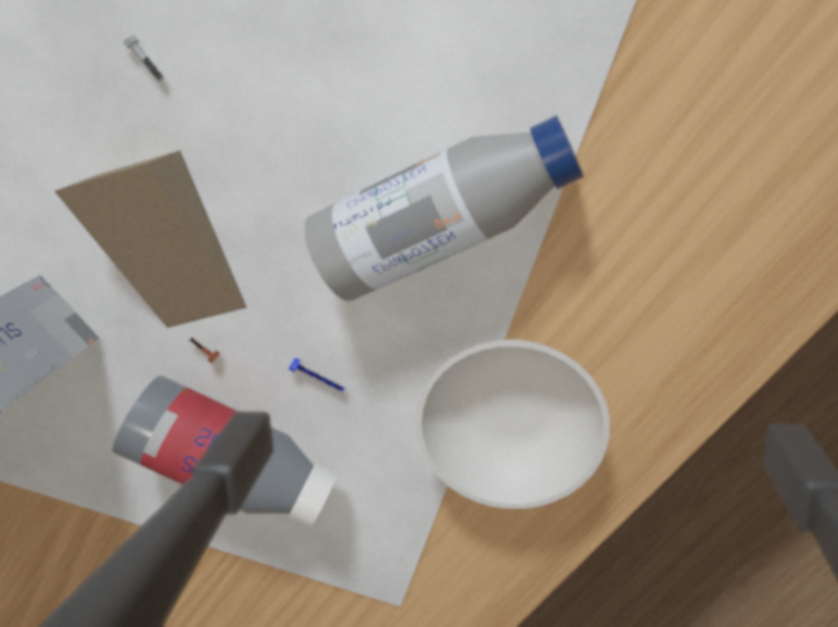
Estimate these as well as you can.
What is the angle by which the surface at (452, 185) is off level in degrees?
Around 27°.
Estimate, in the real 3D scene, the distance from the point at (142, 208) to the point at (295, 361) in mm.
Around 107 mm.
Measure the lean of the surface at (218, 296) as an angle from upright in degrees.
Around 69°.
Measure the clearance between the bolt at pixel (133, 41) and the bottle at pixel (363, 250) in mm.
Around 93 mm.
